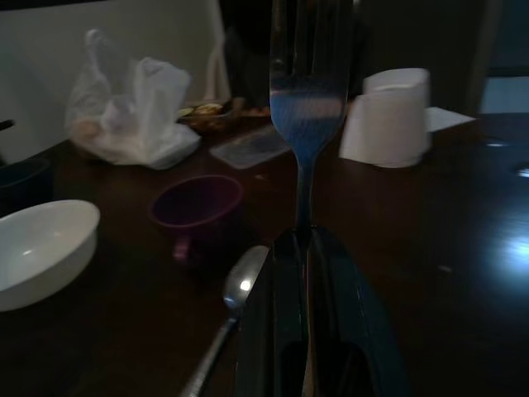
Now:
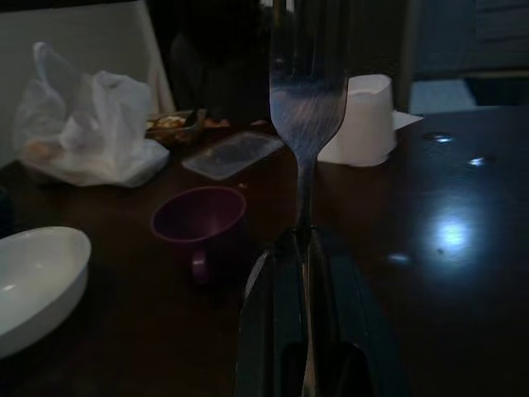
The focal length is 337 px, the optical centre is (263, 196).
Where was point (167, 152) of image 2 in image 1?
[198, 138]
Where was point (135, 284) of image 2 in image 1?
[134, 262]
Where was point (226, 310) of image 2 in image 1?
[207, 298]
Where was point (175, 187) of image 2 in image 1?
[198, 173]
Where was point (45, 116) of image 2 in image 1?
[93, 97]
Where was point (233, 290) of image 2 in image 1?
[219, 280]
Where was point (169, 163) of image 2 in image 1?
[199, 149]
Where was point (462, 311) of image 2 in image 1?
[451, 338]
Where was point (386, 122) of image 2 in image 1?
[418, 121]
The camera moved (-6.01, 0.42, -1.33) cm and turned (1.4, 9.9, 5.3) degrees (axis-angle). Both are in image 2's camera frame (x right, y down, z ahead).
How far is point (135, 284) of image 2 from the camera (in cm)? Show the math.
In image 1: (134, 262)
Lens distortion: small
Corrected for the turn = (134, 262) rotated by (-1.4, -9.9, -5.3) degrees = (69, 292)
Disparity in x = 69 - 135 = -66 px
Pixels from centre = 69 - 263 = -194 px
Depth = (focal length * move right - pixels from centre * move ahead) / disparity = (337 * (-6.01) - (-194) * (-1.33)) / (-66) = (-2025.37 - 258.02) / (-66) = -2283.39 / (-66) = 34.6 cm
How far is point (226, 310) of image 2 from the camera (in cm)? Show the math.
In image 1: (207, 298)
Lens distortion: small
Corrected for the turn = (207, 298) rotated by (-1.4, -9.9, -5.3) degrees = (155, 319)
Disparity in x = 155 - 226 = -71 px
Pixels from centre = 155 - 263 = -108 px
Depth = (focal length * move right - pixels from centre * move ahead) / disparity = (337 * (-6.01) - (-108) * (-1.33)) / (-71) = (-2025.37 - 143.64) / (-71) = -2169.01 / (-71) = 30.5 cm
